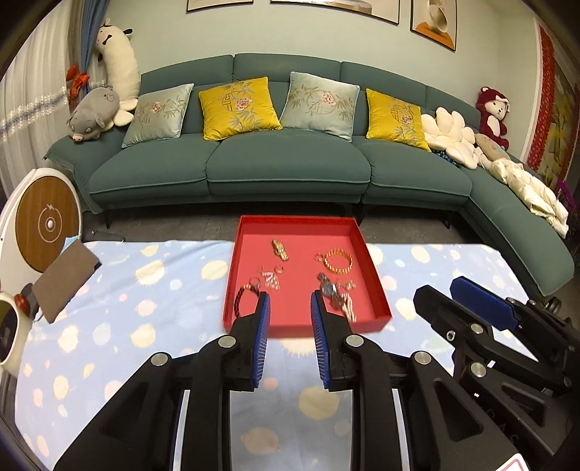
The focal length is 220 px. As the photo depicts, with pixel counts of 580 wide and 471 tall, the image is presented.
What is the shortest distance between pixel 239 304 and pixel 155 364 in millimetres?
300

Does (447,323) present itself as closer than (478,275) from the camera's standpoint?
Yes

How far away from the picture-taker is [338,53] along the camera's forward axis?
112.4cm

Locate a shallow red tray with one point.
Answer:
(379, 290)

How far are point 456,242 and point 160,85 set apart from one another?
7.370ft

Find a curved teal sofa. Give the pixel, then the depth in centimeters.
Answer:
(290, 170), 88.2 centimeters

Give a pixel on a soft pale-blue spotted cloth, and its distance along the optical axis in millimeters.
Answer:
(145, 290), 350 millimeters

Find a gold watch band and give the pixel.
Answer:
[279, 249]

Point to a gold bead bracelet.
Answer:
[339,262]

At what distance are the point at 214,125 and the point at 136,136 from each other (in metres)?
0.512

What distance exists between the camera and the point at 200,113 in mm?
1106

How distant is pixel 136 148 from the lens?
942 millimetres

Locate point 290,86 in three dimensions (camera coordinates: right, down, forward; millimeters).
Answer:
(-8, -965, 1132)

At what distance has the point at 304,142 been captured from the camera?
99.5cm

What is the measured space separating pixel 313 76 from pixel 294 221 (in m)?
1.146

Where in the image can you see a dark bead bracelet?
(247, 295)

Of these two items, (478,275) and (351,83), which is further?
(351,83)

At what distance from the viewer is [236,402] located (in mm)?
236

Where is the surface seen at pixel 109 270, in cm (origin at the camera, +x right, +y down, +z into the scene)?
(-39.5, 5.7, 36.6)

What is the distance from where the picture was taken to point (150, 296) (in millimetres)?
343

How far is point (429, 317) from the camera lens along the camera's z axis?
0.098 meters

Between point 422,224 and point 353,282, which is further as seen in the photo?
point 422,224

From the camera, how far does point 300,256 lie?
44.6cm
